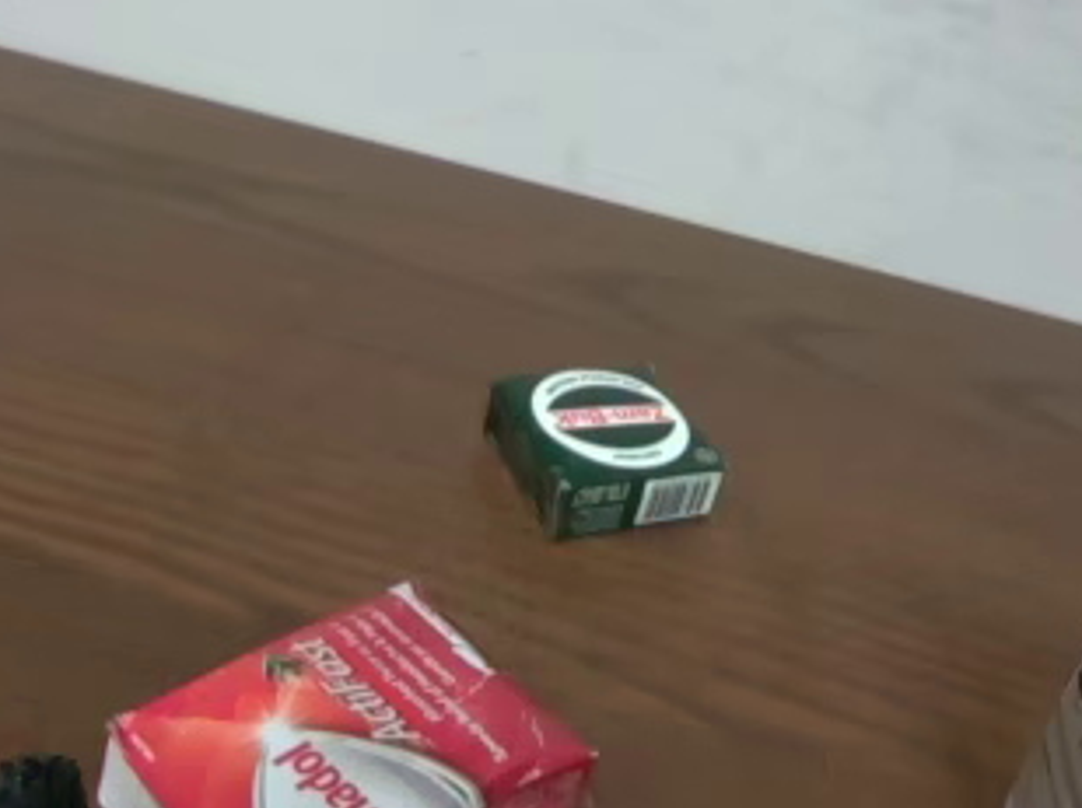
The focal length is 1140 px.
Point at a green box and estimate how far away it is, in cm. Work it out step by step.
Position in the image: (611, 456)
Edges: (510, 462), (701, 435)
Apparent span = √((701 - 510)² + (462 - 435)²) = 193 px
Physical span ≈ 6.7 cm
Distance = focal length × physical span / apparent span = 1140 × 6.7 / 193 = 39.6 cm
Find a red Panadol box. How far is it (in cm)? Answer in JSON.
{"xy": [344, 771], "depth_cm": 24.1}
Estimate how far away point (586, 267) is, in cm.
54.6
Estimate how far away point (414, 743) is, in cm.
25.0
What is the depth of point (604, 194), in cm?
61.6
